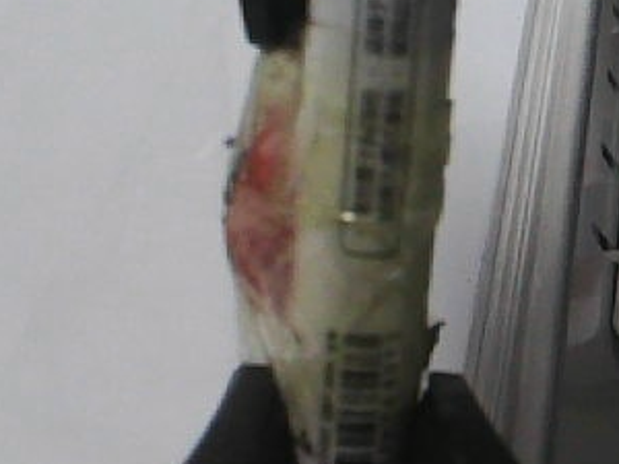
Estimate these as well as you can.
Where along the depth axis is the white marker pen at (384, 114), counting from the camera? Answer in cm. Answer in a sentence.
The depth of the white marker pen at (384, 114) is 9.0 cm.

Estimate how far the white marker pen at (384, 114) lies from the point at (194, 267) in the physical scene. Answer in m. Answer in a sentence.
The straight-line distance between the point at (194, 267) and the white marker pen at (384, 114) is 0.127 m.

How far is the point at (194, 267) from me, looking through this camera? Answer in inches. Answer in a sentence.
In camera coordinates, the point at (194, 267) has a depth of 8.3 in.

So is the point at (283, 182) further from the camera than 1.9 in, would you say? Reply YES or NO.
YES

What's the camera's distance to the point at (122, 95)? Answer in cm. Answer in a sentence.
Along the camera's viewing axis, the point at (122, 95) is 22.8 cm out.

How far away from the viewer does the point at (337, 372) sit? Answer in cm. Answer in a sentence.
Along the camera's viewing axis, the point at (337, 372) is 10.0 cm out.

